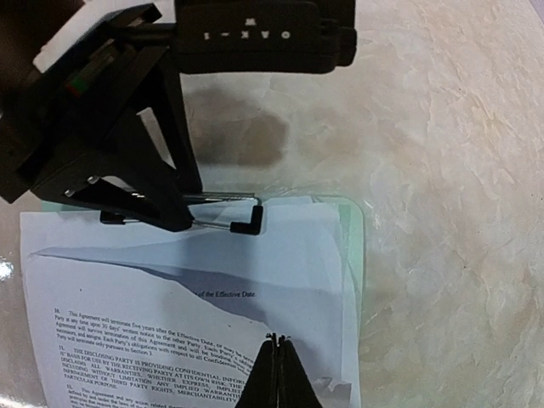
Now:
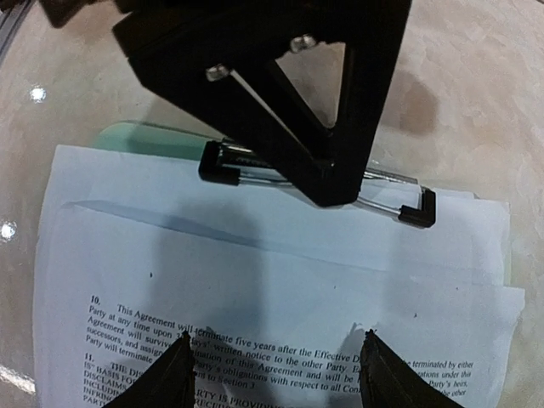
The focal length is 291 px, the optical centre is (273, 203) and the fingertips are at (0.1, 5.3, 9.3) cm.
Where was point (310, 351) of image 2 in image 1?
[174, 332]
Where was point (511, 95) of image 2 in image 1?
[370, 96]
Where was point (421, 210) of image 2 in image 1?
[249, 222]
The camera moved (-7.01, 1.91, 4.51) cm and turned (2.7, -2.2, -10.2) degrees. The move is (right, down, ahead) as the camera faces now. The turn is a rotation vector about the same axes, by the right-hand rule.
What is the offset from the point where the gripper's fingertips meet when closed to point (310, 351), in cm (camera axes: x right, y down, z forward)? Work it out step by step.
In image 1: (174, 332)
Lens distortion: too large to triangulate
Depth by eye ≈ 9.8 cm
Right of the camera ≈ 1.4 cm
Down from the camera ≈ 5.5 cm
Offset = (right, down, depth) − fingertips = (1.4, 5.5, 9.8) − (0.1, 5.3, 9.3) = (1.3, 0.2, 0.5) cm
Would the fingertips close on that exact spot? yes
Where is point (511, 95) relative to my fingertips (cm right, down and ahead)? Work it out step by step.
In image 1: (370, 96)
Lens distortion: too large to triangulate
Depth by eye ≈ 13.4 cm
Right of the camera ≈ 15.3 cm
Down from the camera ≈ -6.9 cm
Offset = (right, down, depth) − fingertips = (15.3, -6.9, 13.4) − (0.1, 5.3, 9.3) = (15.2, -12.2, 4.1) cm
Would the fingertips close on that exact spot? no
